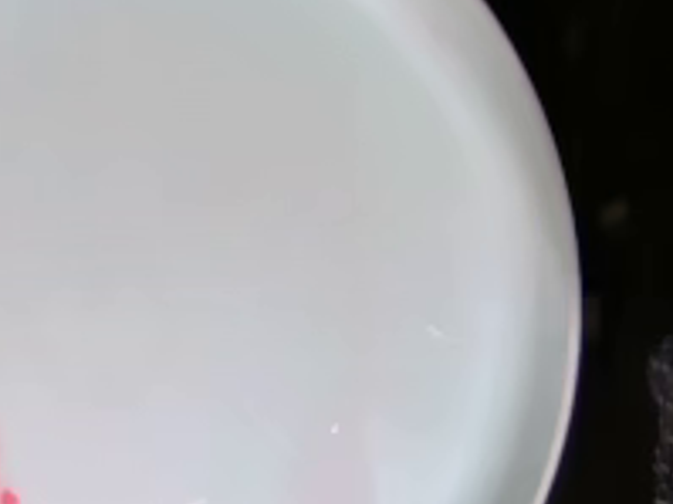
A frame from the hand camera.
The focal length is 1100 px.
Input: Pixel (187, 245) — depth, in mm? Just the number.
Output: 213
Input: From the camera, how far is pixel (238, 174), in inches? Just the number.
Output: 8.3
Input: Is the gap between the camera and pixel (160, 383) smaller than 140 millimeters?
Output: nope
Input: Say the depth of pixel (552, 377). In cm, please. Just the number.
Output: 19.5
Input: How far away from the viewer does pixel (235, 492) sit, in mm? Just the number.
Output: 209
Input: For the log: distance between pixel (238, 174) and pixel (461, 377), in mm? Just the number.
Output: 57
